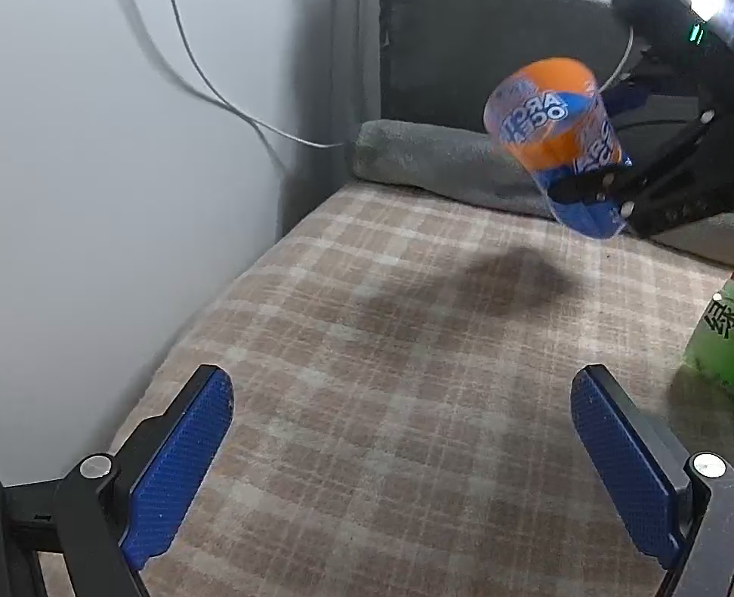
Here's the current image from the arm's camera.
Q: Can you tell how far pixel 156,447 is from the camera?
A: 8.3 centimeters
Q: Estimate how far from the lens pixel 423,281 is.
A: 30.7 centimeters
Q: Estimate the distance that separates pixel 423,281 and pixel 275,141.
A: 18.3 centimeters
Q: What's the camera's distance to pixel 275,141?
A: 37.7 centimeters
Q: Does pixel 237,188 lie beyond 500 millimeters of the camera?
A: Nope
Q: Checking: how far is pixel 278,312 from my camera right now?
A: 28.1 centimeters
